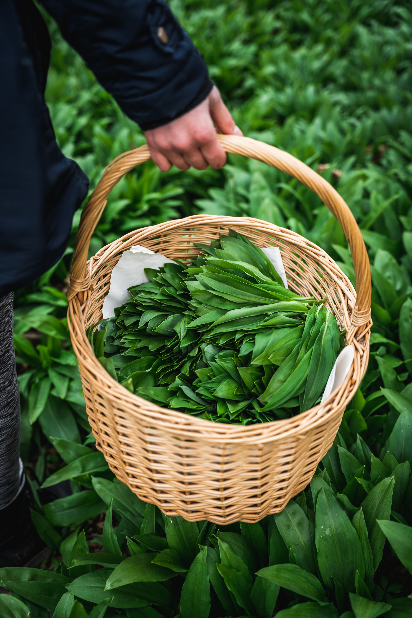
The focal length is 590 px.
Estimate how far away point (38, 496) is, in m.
1.030
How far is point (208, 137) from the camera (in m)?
0.705
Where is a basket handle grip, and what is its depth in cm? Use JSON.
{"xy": [250, 152], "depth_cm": 75.3}
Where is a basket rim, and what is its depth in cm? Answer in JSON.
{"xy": [191, 419], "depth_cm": 62.7}
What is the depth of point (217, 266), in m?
0.845
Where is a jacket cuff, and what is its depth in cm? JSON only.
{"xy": [185, 109], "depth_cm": 67.1}
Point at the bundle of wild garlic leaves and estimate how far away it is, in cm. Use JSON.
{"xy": [221, 338], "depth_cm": 79.7}
